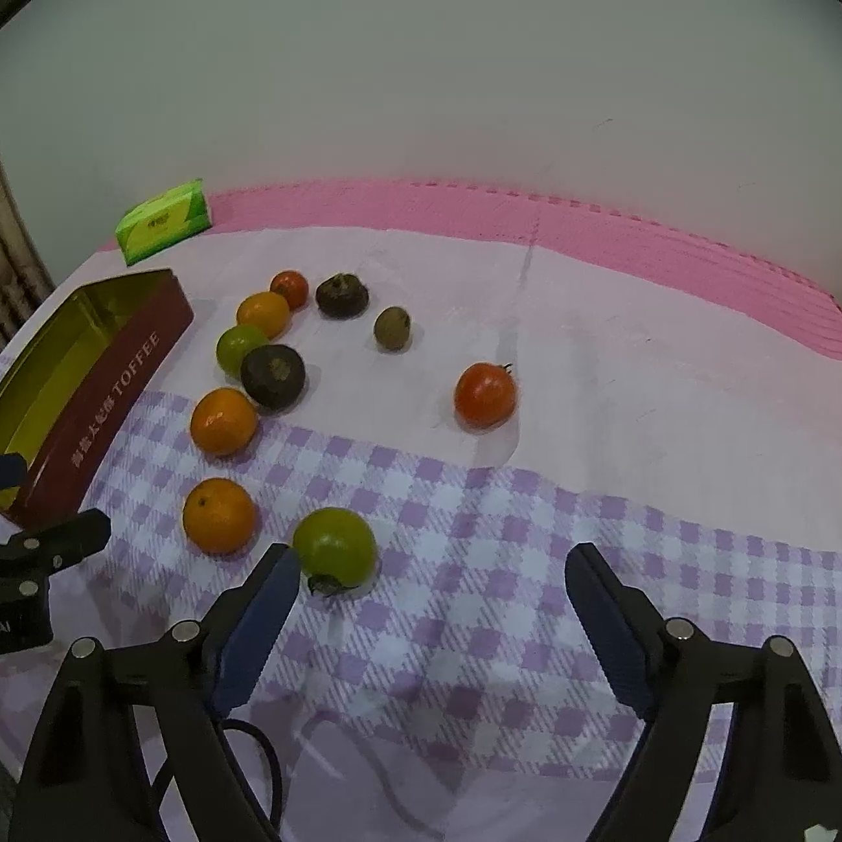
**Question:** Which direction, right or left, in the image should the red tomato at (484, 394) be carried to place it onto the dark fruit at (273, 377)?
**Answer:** Left

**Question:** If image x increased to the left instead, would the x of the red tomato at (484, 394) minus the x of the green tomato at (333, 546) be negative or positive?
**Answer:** Negative

